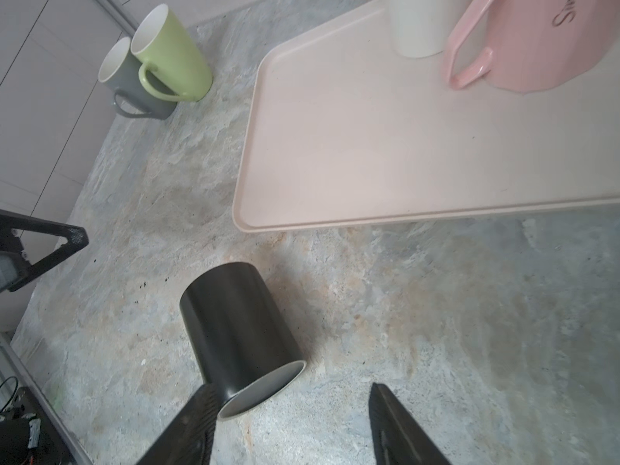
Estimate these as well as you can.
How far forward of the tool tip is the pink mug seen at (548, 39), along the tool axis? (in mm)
Looks like 167 millimetres.
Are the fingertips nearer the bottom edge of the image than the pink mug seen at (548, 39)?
Yes.
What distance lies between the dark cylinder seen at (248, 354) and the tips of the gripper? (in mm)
118 millimetres in a straight line.
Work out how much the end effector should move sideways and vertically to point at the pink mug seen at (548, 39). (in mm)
Move 181 millimetres to the right and 128 millimetres up.
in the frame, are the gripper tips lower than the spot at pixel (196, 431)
No.
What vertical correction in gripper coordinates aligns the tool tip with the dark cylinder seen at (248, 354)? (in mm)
In the tool frame, the vertical correction needed to align with the dark cylinder seen at (248, 354) is 74 millimetres down.
